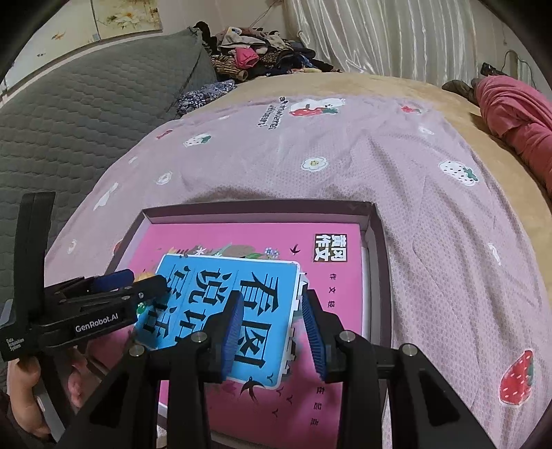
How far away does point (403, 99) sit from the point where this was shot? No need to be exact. 45 centimeters
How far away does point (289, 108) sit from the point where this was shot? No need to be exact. 47 centimeters
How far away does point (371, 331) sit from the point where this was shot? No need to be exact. 14 centimeters
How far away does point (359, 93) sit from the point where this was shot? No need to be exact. 55 centimeters
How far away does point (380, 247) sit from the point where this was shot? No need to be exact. 17 centimeters
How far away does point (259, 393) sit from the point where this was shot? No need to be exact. 13 centimeters
